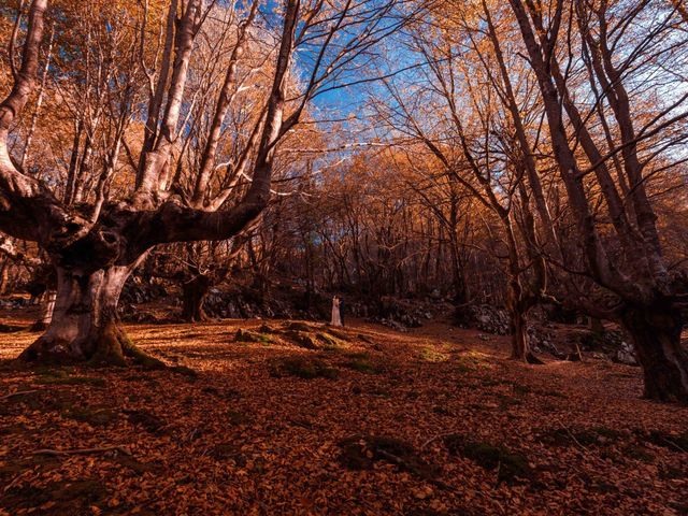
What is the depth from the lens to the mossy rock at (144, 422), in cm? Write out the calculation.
Opposite edges: (124, 409), (164, 432)
Actual size parallel to the image plane: about 41.9 cm
Apparent size = sqrt((164 - 124)^2 + (432 - 409)^2) = 46 px
Focal length: about 330 px
Distance = focal length * actual size / apparent size = 330 * 41.9 / 46 = 300.6 cm
